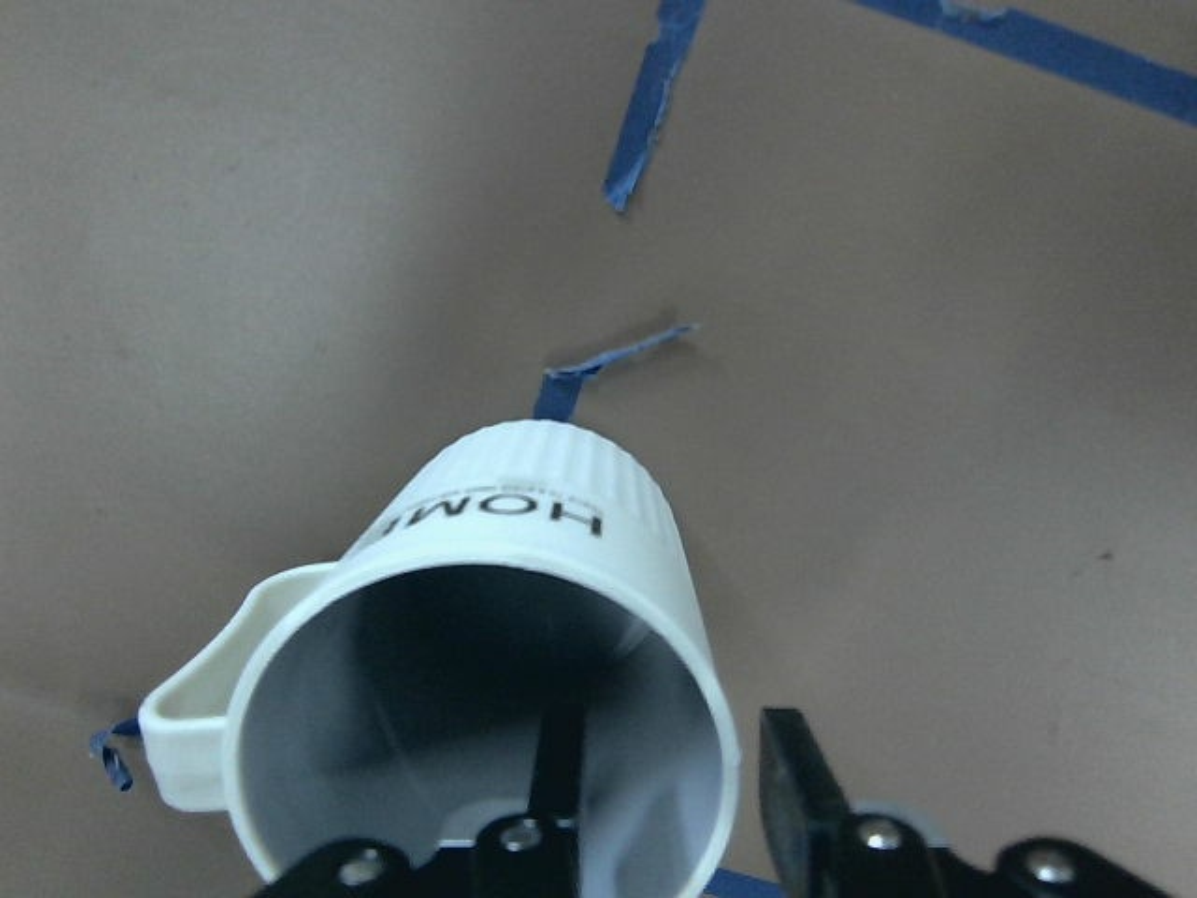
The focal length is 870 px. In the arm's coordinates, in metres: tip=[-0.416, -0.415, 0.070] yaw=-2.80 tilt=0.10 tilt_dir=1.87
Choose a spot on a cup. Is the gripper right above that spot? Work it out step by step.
Cup: pixel (543, 515)
Where the gripper would land: (669, 752)
Gap right in the image ≈ -0.022 m
Gap up in the image ≈ 0.048 m
Image right, in the arm's axes = (cos(yaw), sin(yaw)) = (cos(-2.80), sin(-2.80)) = (-0.942, -0.335)
Image up, in the arm's axes = (-sin(yaw), cos(yaw)) = (0.335, -0.942)
Move = gap right · image right + gap up · image up = -0.022 · (-0.942, -0.335) + 0.048 · (0.335, -0.942) = (0.037, -0.038) m
Goal = tip + move = (-0.416, -0.415) + (0.037, -0.038) = (-0.379, -0.453) m
Distance to move = √(0.037² + (-0.038)²) = 0.053 m
Lined up (within 0.02 m)? 0.053 ≥ 0.02, so no
